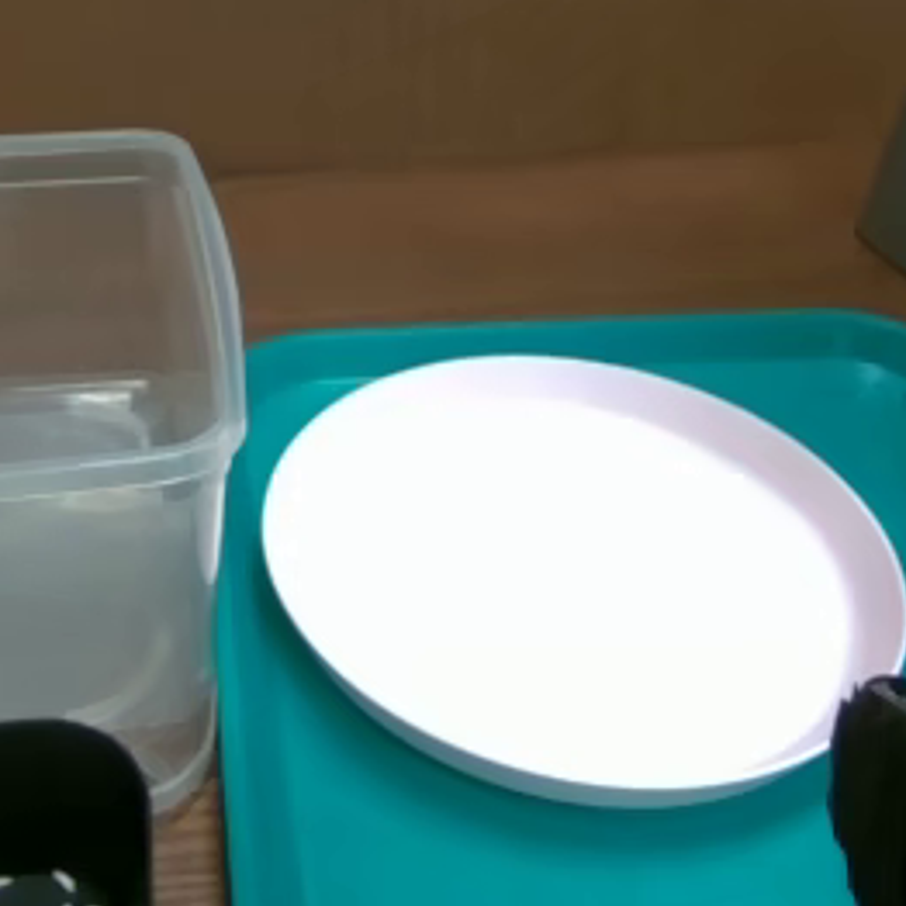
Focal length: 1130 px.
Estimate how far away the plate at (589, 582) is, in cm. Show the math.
Actual span ≈ 18.2 cm
Edges: (271, 580), (904, 580)
Span in pixels = 904 - 271 = 633 px
Distance from the camera = focal length · actual span / span in pixels = 1130 · 18.2 / 633 = 32.5 cm
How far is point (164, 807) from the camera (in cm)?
27.2
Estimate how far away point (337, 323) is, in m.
0.48
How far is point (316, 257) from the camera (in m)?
0.54
